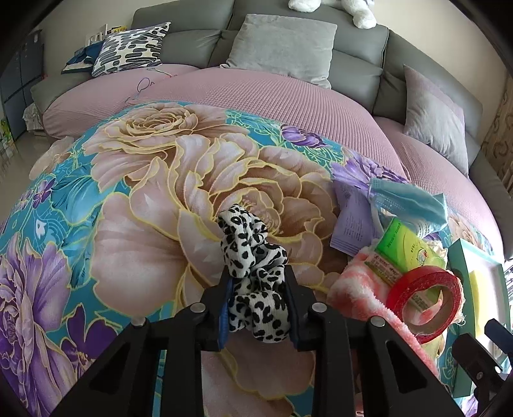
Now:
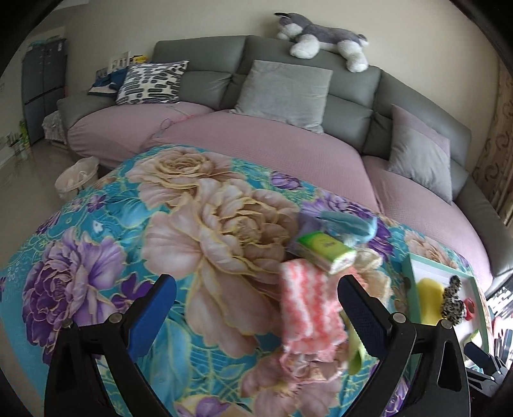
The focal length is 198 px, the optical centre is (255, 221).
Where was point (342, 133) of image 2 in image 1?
[351, 90]
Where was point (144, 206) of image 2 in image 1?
[95, 187]
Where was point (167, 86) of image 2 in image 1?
[147, 49]
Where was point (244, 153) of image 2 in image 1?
[241, 104]
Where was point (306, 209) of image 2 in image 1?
[338, 175]
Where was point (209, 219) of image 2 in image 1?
[194, 197]
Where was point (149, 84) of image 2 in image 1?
[127, 50]
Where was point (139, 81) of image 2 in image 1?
[116, 49]
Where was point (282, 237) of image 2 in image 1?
[315, 220]
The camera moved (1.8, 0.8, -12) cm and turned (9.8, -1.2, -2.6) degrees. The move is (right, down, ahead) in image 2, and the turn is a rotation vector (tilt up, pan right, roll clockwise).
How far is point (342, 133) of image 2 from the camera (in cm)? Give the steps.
Same point in image 1: (351, 90)
Lens distortion: too large to triangulate
Depth ≈ 81.7 cm
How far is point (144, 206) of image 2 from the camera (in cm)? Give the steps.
Same point in image 1: (95, 187)
Lens distortion: too large to triangulate
Depth ≈ 27.5 cm
